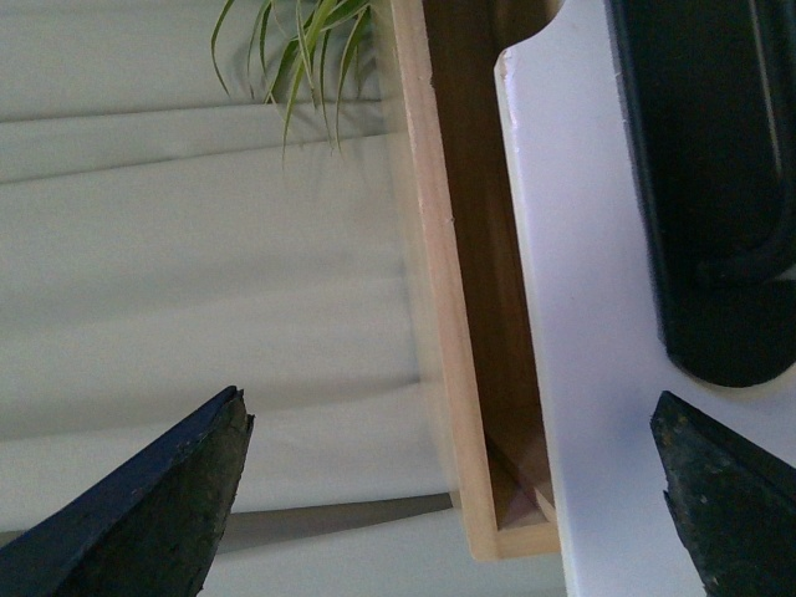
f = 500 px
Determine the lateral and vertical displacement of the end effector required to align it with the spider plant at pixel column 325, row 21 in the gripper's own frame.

left 6.9 cm, up 6.6 cm

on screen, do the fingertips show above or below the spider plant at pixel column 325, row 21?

below

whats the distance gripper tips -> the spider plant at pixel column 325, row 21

39.7 cm

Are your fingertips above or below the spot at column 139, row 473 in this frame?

above

